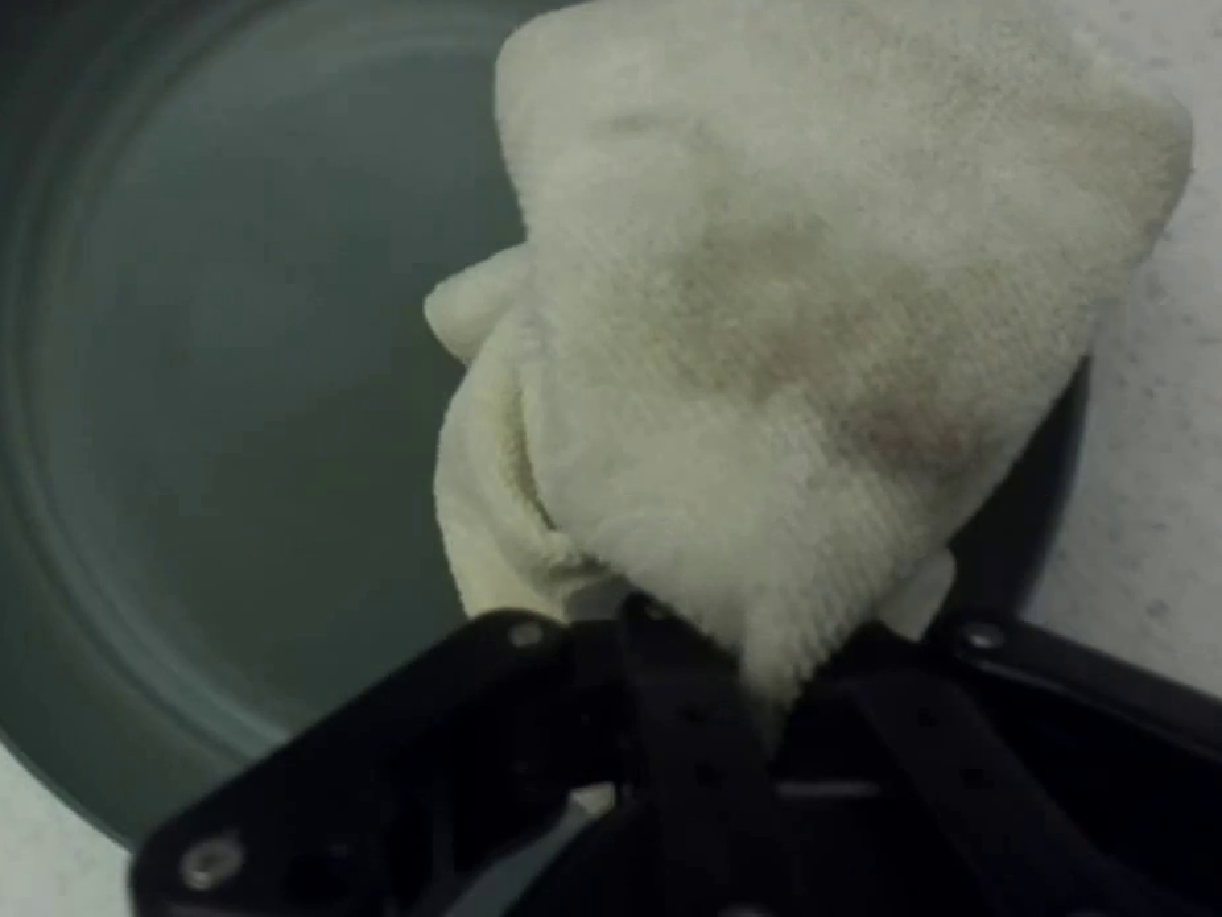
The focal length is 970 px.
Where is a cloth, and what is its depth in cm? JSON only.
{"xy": [845, 156], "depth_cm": 13.3}
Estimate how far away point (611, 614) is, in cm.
14.5
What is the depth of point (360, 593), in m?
0.23
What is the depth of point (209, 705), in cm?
23.4
